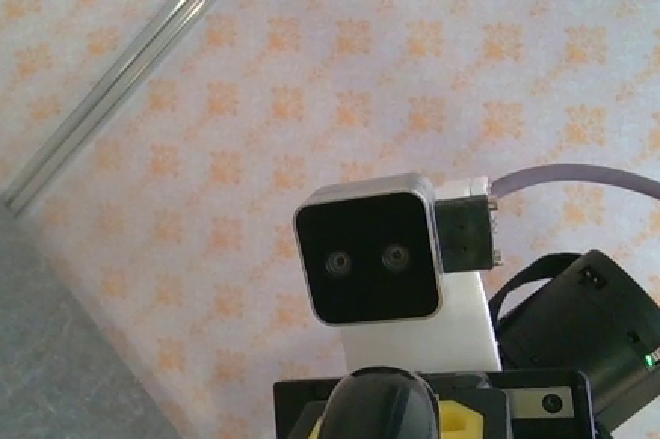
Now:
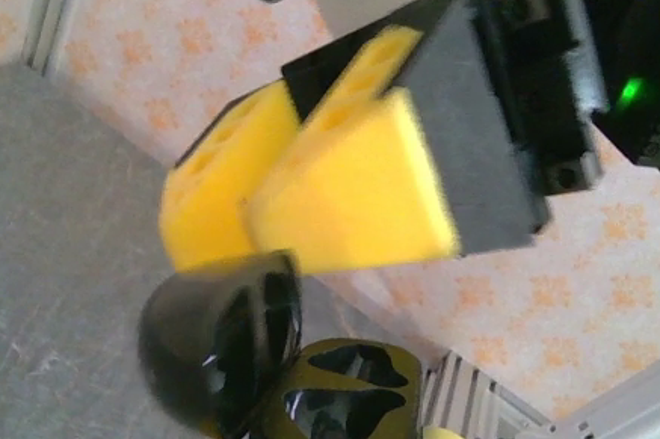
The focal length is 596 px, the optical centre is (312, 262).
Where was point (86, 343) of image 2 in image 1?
out of view
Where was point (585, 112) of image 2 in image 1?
moved
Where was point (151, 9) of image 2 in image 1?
[137, 193]
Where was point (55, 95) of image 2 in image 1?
[20, 239]
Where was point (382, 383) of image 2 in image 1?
on the gripper
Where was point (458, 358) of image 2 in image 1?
out of view
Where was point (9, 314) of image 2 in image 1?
out of view
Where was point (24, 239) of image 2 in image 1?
out of view
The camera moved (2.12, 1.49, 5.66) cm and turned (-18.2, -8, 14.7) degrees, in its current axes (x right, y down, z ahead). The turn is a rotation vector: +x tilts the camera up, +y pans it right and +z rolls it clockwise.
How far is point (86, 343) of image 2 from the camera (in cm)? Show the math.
Same point in image 1: out of view, so can't triangulate
Depth ≈ 54.7 cm
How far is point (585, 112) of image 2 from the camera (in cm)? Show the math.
Same point in image 1: it moved, so can't triangulate
Depth ≈ 14.6 cm
